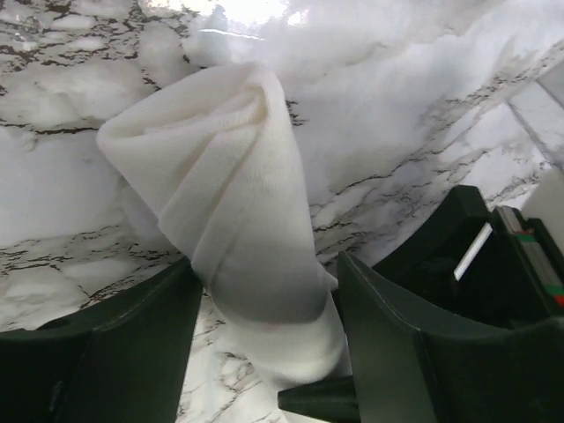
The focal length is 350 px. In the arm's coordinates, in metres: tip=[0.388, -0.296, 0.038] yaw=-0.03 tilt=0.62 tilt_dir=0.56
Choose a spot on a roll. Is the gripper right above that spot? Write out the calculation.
Roll: at (233, 194)
Where the gripper would land: (269, 259)
Offset right in the picture ≈ -0.018 m
Offset up in the picture ≈ 0.041 m
Picture right, in the arm's axes = (cos(yaw), sin(yaw)) = (cos(-0.03), sin(-0.03)) = (1.000, -0.030)
Picture up, in the arm's axes = (-sin(yaw), cos(yaw)) = (0.030, 1.000)
Move = offset right · picture right + offset up · picture up = -0.018 · (1.000, -0.030) + 0.041 · (0.030, 1.000) = (-0.017, 0.042) m
New position = tip + move = (0.388, -0.296) + (-0.017, 0.042) = (0.371, -0.254) m
Length of the move = √((-0.017)² + 0.042²) = 0.045 m
Lined up (within 0.02 m)? 0.045 ≥ 0.02, so no
